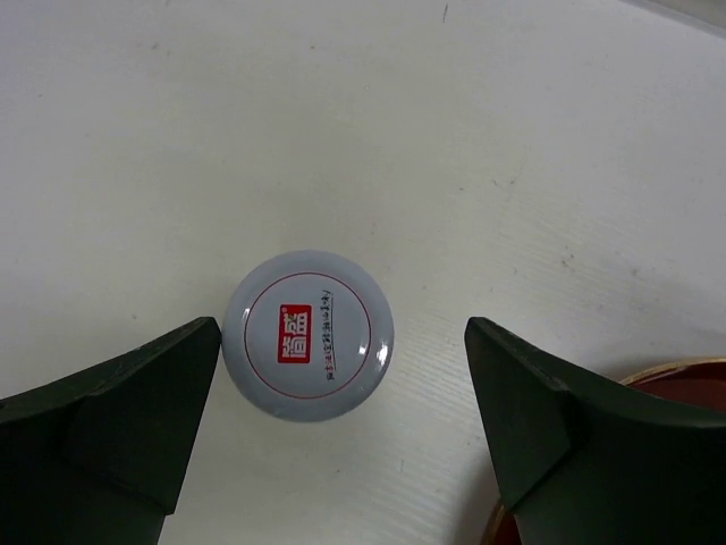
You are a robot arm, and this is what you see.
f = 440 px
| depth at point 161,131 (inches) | 10.8 |
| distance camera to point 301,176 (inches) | 10.7 |
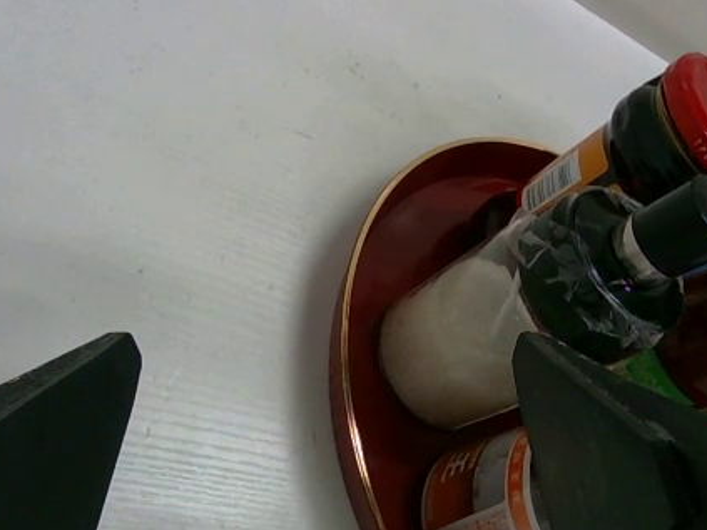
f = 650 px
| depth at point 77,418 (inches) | 4.6 |
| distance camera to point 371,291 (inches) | 11.7 |
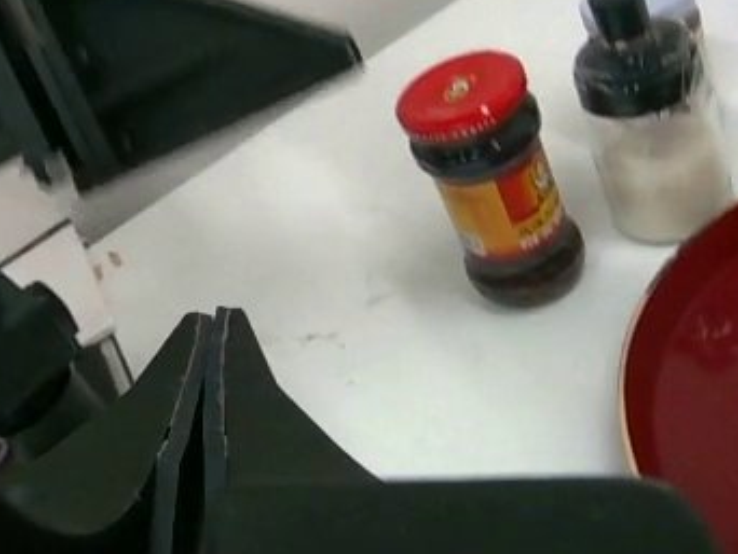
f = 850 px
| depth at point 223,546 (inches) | 1.3 |
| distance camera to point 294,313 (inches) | 22.5 |
